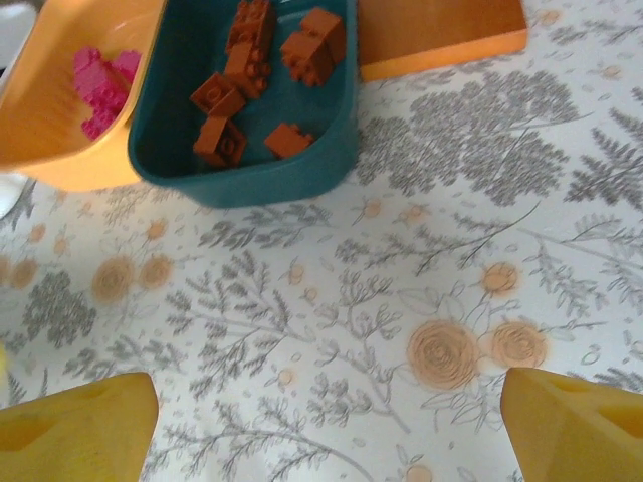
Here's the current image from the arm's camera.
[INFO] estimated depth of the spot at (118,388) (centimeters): 8
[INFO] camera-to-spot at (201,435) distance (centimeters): 25
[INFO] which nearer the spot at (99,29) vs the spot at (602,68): spot at (602,68)
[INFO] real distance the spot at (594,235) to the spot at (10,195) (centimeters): 49
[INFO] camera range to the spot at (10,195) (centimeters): 38
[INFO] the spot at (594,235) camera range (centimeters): 22
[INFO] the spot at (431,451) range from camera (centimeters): 21
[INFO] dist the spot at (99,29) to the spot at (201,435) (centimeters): 44
